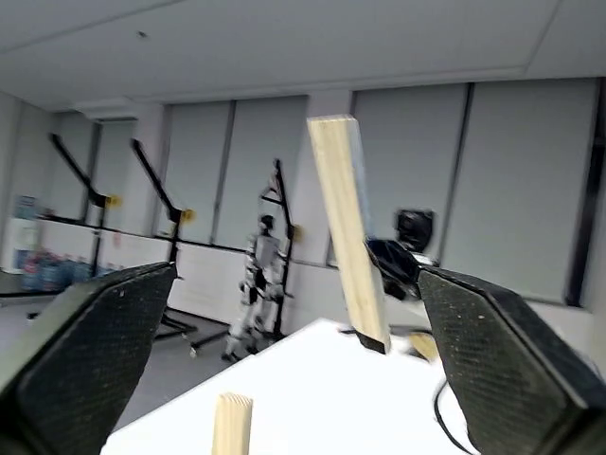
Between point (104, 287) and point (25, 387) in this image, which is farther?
point (104, 287)

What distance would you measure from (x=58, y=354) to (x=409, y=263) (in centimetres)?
28.7

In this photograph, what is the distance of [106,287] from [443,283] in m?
0.086

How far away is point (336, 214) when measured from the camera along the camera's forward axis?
341mm

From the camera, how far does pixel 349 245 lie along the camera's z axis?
337mm

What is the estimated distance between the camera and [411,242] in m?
0.315

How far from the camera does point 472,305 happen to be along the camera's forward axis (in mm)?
68

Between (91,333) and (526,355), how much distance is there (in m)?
0.085

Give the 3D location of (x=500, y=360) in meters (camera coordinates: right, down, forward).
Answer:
(0.041, 0.023, 0.059)

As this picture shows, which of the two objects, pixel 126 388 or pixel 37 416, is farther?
pixel 126 388

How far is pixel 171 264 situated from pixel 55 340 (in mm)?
46

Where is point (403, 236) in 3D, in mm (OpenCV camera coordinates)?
(113, -13, 321)

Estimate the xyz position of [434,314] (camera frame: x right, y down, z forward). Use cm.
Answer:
(4.0, 2.0, 8.7)

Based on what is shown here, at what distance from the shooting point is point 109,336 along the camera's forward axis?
0.213 feet

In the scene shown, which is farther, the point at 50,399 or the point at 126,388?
the point at 126,388

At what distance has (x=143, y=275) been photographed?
3.12 inches

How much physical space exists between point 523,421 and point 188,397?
708 mm

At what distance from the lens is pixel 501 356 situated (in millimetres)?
59

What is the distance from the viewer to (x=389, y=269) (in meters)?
0.303

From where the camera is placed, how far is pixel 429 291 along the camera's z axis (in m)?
0.090
